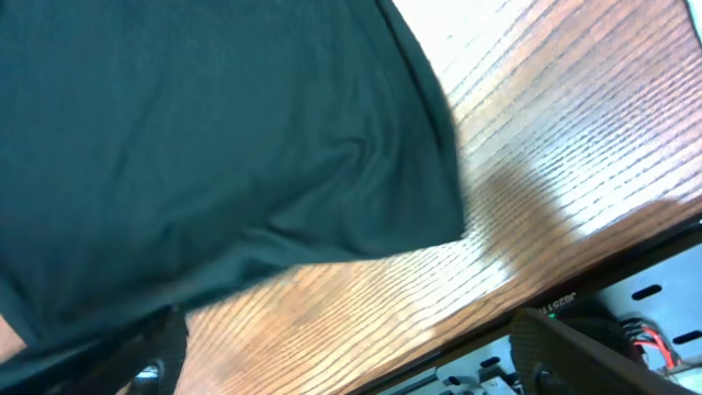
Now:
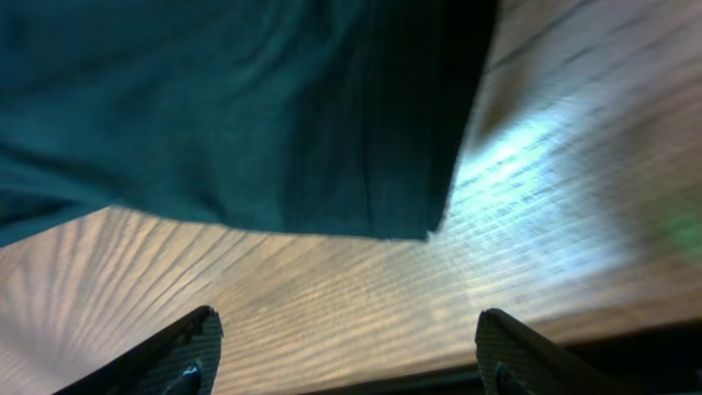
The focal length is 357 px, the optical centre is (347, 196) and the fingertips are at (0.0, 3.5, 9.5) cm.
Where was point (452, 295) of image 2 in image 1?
[407, 300]
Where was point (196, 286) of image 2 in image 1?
[261, 315]
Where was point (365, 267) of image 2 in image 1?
[358, 287]
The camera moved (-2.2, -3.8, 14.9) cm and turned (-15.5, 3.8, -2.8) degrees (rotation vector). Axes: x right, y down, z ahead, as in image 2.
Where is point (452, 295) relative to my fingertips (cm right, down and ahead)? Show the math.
Match in image 1: (407, 300)
Lens distortion: small
Corrected for the turn = (407, 300) rotated by (15.5, -3.8, 2.8) degrees = (378, 202)
Parallax in y = 202 - 295 = -93 px
Pixels from centre = 202 - 196 = 6 px
Depth = (focal length * move down - pixels from centre * move ahead) / parallax = (357 * (-3.8) - 6 * 14.9) / (-93) = (-1356.6 - 89.4) / (-93) = -1446 / (-93) = 15.5 cm
Right of the camera = (x - centre x) * depth / focal length = (452 - 347) * 15.5 / 357 = 4.6 cm
Down from the camera = (y - centre y) * depth / focal length = (295 - 196) * 15.5 / 357 = 4.3 cm
Offset = (right, down, depth) - fingertips = (4.6, 4.3, 15.5) - (0.0, 3.5, 9.5) = (4.6, 0.8, 6.0) cm
Between the fingers? no
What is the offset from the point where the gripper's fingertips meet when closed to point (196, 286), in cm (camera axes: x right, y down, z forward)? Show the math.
Match in image 1: (261, 315)
Lens distortion: small
Corrected for the turn = (261, 315) rotated by (15.5, -3.8, 2.8) degrees = (237, 211)
Parallax in y = 211 - 286 = -75 px
Pixels from centre = 211 - 196 = 15 px
Depth = (focal length * move down - pixels from centre * move ahead) / parallax = (357 * (-3.8) - 15 * 14.9) / (-75) = (-1356.6 - 223.5) / (-75) = -1580.1 / (-75) = 21.1 cm
Right of the camera = (x - centre x) * depth / focal length = (196 - 347) * 21.1 / 357 = -8.9 cm
Down from the camera = (y - centre y) * depth / focal length = (286 - 196) * 21.1 / 357 = 5.3 cm
Offset = (right, down, depth) - fingertips = (-8.9, 5.3, 21.1) - (0.0, 3.5, 9.5) = (-8.9, 1.8, 11.6) cm
Between the fingers? no
